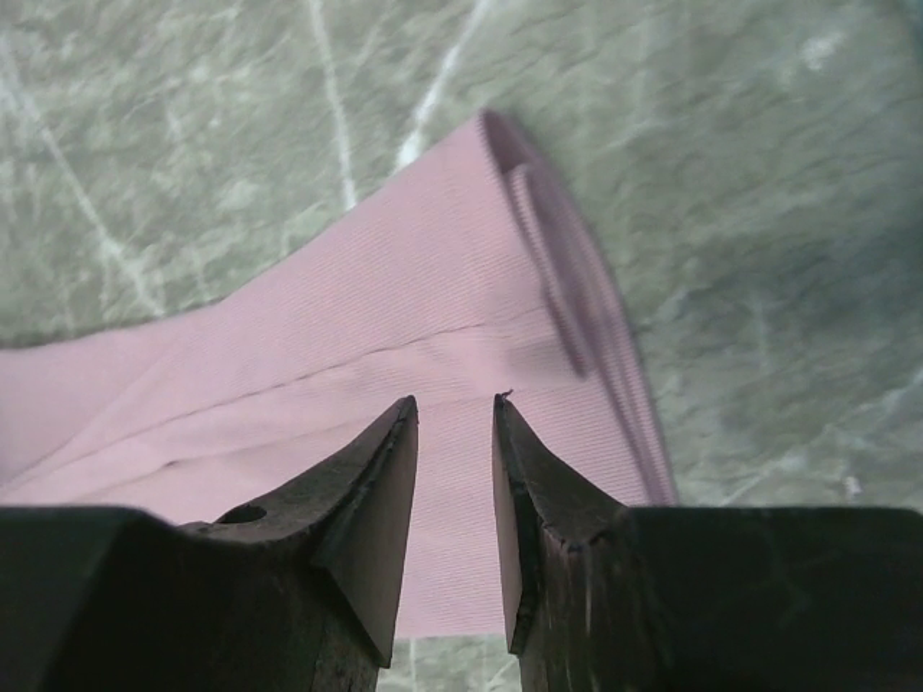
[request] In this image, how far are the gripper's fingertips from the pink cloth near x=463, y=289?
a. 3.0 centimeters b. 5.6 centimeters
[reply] b
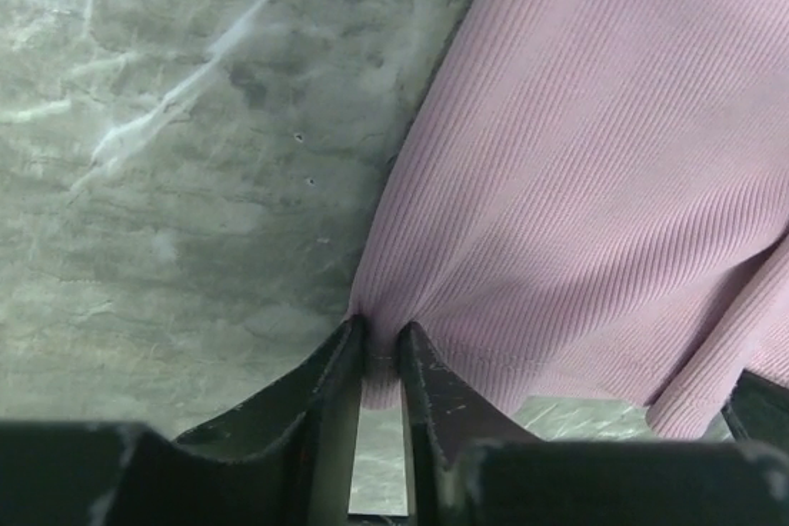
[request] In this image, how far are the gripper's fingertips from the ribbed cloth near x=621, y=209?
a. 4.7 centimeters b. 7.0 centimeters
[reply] b
